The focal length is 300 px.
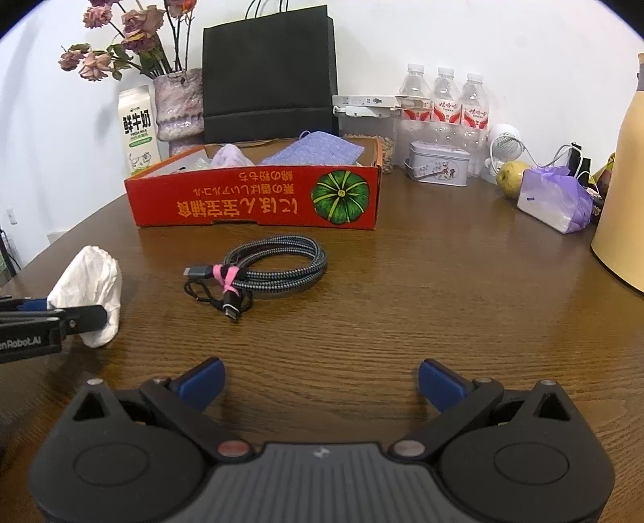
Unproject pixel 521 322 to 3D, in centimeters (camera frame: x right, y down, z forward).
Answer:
(15.2, 2.5, 19.2)

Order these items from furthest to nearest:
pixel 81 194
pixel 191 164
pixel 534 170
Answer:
pixel 81 194
pixel 191 164
pixel 534 170

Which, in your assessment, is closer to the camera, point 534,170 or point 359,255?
point 359,255

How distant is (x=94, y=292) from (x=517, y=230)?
46.1 centimetres

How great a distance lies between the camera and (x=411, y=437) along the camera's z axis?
0.060 m

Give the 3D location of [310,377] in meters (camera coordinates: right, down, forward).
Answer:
(-0.007, 0.049, 0.163)

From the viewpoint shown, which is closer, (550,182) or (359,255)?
(359,255)

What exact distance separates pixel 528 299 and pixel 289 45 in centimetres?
51.6

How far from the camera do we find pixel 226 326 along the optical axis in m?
0.199

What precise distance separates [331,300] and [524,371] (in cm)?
14.6

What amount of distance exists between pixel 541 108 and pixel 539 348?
615mm

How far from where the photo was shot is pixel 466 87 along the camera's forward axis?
44.9cm

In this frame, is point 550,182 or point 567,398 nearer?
point 567,398

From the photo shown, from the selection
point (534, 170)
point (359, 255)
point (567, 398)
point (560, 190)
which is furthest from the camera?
point (534, 170)

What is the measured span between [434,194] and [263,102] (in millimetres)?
339

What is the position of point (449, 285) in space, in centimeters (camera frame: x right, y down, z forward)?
(10.4, -0.3, 23.2)

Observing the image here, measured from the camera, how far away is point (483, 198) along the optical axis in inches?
16.66

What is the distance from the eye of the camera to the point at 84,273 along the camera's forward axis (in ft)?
0.574

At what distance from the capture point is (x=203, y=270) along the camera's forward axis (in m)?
0.222

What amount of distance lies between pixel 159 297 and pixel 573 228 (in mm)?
527

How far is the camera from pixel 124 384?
0.502 ft

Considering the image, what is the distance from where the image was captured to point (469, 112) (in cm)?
45.7

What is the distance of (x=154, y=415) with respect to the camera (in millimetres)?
72
